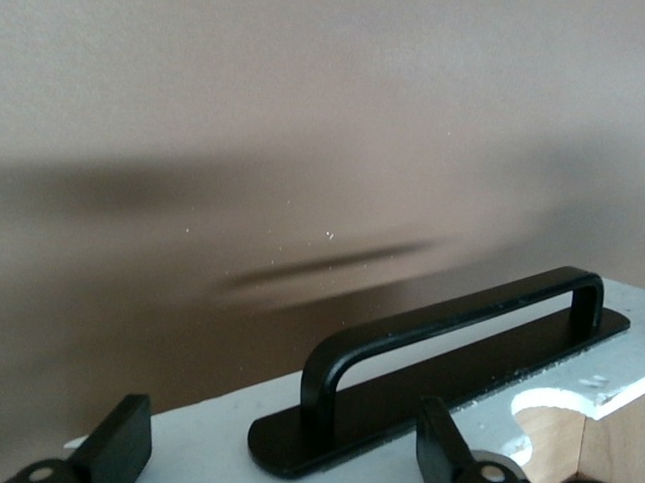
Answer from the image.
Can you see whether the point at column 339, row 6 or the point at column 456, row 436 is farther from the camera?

point at column 339, row 6

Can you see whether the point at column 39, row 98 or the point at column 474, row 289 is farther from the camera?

point at column 474, row 289

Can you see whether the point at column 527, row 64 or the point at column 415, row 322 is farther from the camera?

point at column 527, row 64

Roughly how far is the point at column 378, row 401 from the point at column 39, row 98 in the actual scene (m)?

0.207

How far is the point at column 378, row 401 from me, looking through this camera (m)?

0.175

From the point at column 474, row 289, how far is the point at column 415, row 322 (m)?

0.269

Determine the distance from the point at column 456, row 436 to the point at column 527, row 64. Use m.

0.353

